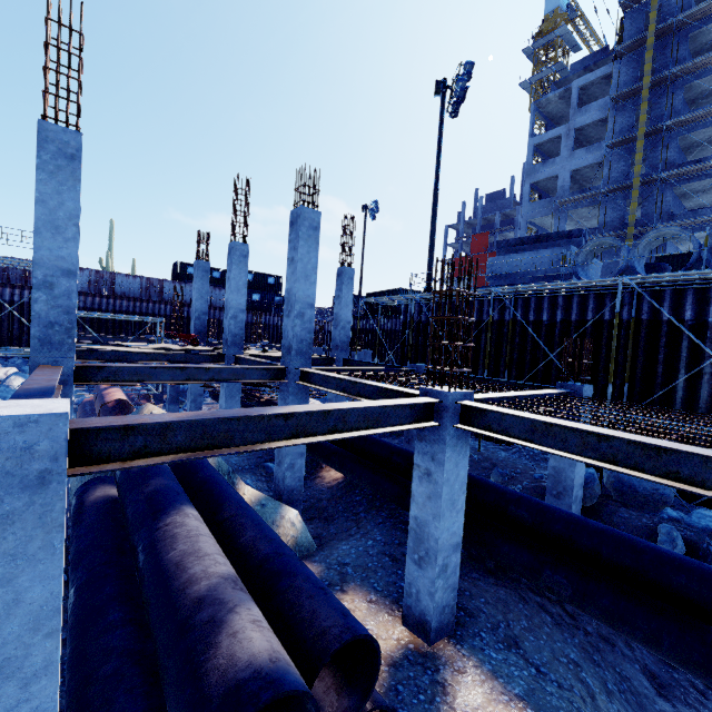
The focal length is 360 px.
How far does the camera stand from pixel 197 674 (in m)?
2.92

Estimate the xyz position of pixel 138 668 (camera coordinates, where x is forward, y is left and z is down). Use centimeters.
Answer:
(356, 218, 312)

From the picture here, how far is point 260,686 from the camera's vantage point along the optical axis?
2.72 m

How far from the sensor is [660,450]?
3578 millimetres

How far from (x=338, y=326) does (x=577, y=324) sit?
9.38 m

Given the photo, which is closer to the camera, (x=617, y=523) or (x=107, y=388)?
(x=617, y=523)

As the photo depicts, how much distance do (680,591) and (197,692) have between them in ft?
20.3

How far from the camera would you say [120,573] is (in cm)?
489

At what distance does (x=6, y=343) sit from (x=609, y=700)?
125 ft

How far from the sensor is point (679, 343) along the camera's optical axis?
411 inches

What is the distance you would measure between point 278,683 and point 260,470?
1205 cm

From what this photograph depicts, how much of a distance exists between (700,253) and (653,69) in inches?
1425

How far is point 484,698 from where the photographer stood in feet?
15.1

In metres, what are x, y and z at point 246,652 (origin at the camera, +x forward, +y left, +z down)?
(3.01, 0.93, 2.51)

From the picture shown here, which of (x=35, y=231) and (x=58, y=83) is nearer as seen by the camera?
(x=35, y=231)

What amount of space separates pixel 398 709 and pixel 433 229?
18.4 metres

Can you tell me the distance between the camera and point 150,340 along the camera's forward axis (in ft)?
81.9

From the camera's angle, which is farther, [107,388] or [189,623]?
[107,388]

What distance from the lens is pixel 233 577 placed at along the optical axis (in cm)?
404

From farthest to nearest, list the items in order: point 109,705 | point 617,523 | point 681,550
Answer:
point 617,523 > point 681,550 > point 109,705

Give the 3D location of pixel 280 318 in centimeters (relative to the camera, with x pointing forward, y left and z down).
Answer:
(4122, 869, -432)

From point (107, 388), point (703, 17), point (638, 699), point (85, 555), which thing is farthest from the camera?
point (703, 17)

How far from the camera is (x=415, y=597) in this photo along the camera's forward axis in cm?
568
